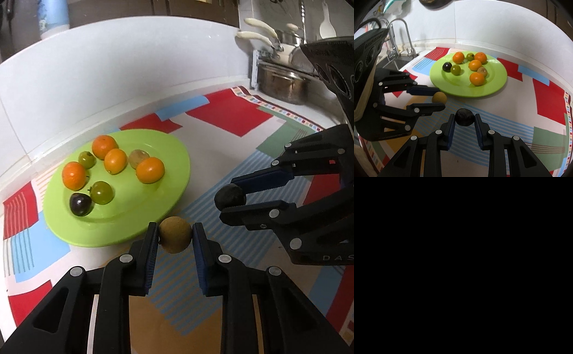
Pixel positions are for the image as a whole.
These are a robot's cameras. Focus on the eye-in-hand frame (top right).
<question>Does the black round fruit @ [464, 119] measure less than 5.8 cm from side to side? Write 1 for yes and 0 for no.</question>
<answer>1</answer>
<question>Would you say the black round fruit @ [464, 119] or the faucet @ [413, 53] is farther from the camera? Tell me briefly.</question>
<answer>The faucet, it's more distant.</answer>
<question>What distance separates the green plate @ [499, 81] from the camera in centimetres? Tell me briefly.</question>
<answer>19.0 cm.</answer>
